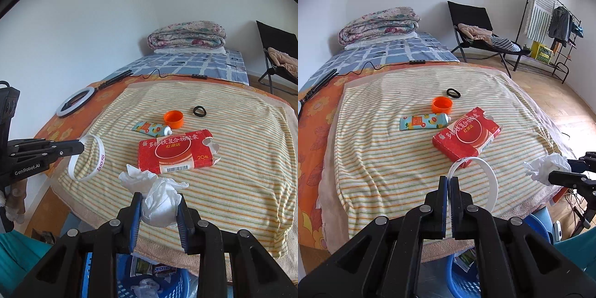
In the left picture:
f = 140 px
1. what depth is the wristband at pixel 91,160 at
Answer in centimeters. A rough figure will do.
32 cm.
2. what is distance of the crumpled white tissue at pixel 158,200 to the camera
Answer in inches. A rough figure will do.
4 in.
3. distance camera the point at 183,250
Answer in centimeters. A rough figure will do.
16 cm.
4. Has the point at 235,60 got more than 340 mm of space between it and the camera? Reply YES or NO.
YES.
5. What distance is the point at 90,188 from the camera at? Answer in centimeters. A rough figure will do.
27 cm.
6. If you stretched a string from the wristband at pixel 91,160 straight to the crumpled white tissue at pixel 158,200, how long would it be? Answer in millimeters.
261 mm.
